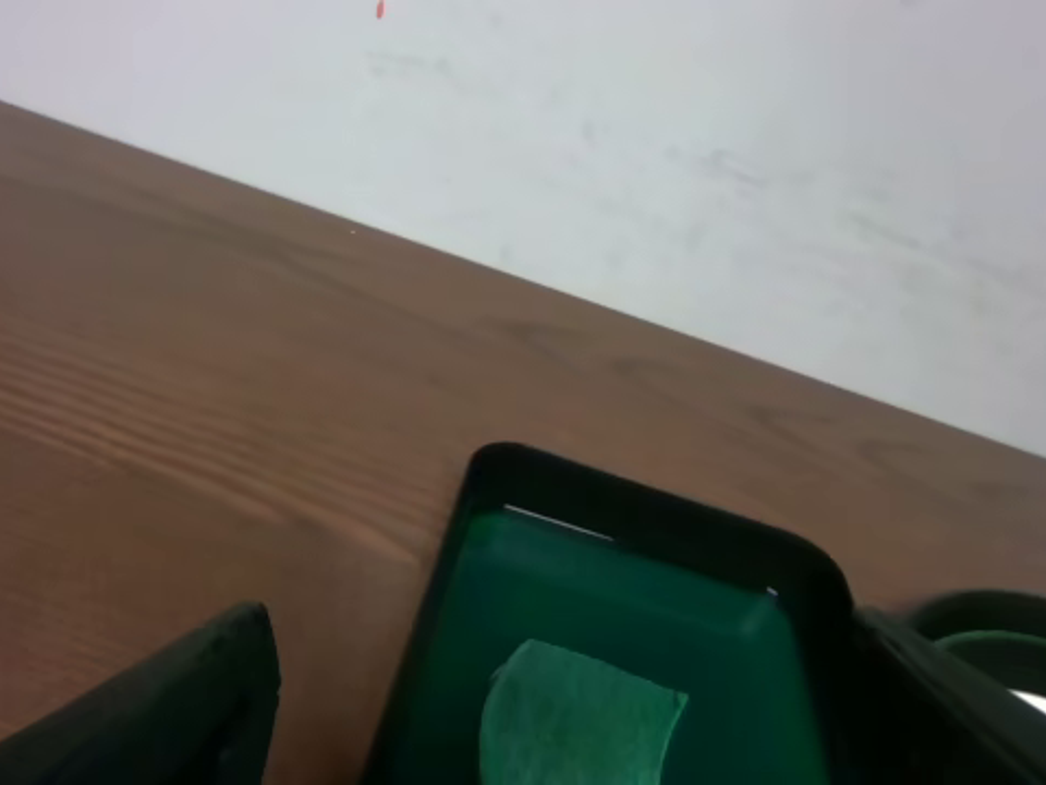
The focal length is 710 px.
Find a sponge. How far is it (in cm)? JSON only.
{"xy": [578, 716], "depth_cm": 24.6}
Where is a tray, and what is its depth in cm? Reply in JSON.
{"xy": [615, 570], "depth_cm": 35.1}
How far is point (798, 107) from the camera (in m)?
0.53
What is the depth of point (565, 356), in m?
0.53
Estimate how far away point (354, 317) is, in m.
0.48
